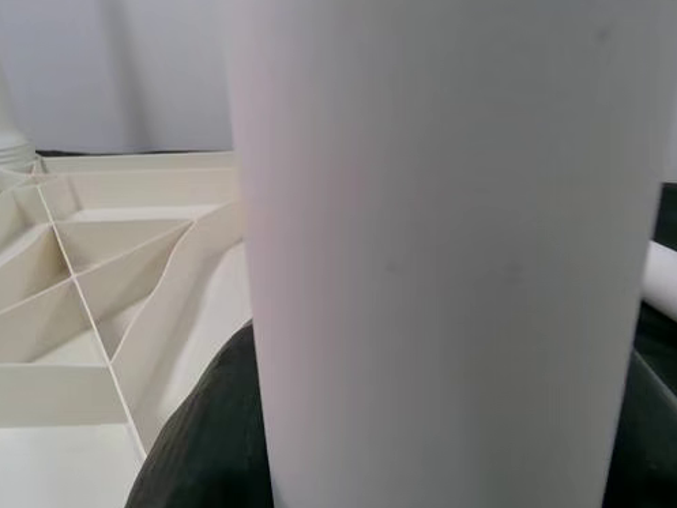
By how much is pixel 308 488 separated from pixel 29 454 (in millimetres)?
218

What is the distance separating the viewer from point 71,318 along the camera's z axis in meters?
0.317

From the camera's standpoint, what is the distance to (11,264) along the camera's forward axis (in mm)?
366

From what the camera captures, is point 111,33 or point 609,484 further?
point 111,33

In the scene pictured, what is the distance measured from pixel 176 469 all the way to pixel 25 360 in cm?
27.7

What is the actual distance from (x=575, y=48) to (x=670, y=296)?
0.266m

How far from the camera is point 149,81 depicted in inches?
22.05

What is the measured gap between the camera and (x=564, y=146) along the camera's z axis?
4.7 cm

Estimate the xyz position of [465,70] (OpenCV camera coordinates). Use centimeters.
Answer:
(1.0, -1.5, 4.5)

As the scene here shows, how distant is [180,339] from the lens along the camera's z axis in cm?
29.3

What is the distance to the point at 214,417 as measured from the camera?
0.062m

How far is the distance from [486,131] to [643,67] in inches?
0.55

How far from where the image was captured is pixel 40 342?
30.1 cm

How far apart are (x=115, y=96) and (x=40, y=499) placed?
462 mm

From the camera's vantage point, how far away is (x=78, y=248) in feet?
1.324

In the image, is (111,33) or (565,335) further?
(111,33)

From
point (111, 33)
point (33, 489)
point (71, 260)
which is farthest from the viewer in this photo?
point (111, 33)

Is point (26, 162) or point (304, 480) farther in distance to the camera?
point (26, 162)

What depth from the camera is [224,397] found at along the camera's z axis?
6.5cm

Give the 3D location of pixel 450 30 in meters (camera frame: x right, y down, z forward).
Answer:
(0.009, -0.018, 0.044)

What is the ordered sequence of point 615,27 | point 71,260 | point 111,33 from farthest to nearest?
point 111,33 > point 71,260 > point 615,27

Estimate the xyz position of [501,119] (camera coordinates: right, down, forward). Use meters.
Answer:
(0.014, -0.011, 0.046)

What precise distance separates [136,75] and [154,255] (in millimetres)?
273
